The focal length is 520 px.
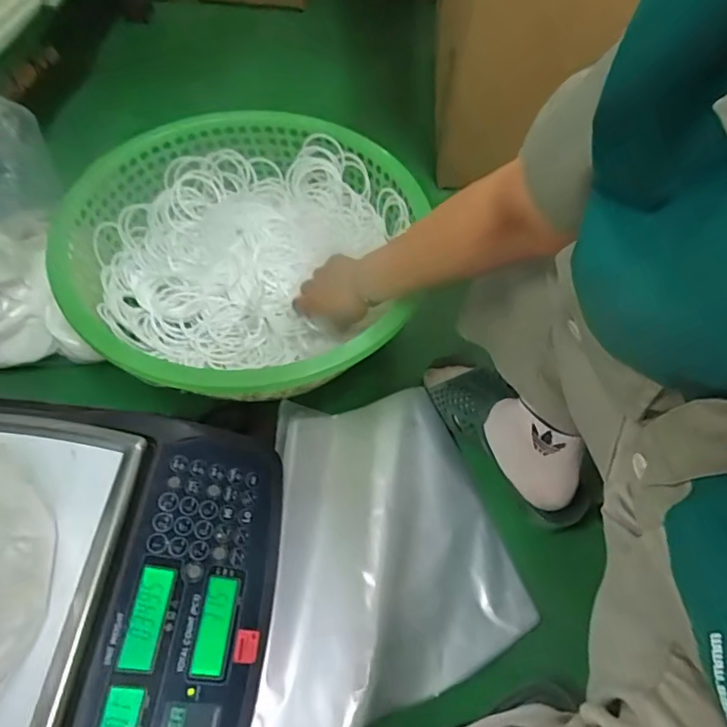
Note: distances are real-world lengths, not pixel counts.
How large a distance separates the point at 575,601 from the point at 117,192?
2.382 feet

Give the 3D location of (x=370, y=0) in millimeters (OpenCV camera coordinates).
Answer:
(16, -832, 1198)

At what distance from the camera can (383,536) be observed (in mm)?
551

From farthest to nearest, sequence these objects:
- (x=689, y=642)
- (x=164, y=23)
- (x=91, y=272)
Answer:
(x=164, y=23) → (x=91, y=272) → (x=689, y=642)

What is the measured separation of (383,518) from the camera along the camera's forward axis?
56.0cm

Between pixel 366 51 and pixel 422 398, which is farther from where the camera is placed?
pixel 366 51

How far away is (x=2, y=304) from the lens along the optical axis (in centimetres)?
60.1

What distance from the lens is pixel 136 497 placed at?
0.471 meters

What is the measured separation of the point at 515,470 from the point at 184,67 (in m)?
1.203

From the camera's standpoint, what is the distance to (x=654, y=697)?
200 millimetres

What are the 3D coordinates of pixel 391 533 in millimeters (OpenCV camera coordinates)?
(29, 180, 554)

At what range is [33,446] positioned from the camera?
0.460m

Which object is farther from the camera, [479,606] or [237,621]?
[479,606]

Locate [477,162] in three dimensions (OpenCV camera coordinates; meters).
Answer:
(0.184, -0.324, 0.845)

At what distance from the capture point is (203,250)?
0.705 meters

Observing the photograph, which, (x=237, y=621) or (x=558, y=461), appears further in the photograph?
(x=558, y=461)

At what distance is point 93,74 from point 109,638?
1133 millimetres

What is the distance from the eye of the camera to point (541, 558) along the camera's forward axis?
0.580 m

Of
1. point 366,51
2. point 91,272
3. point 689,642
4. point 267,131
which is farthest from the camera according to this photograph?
point 366,51

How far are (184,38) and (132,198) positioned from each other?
0.666 m

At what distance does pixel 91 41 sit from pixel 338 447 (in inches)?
37.56

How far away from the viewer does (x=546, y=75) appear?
0.734 meters

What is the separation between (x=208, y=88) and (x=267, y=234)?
842mm
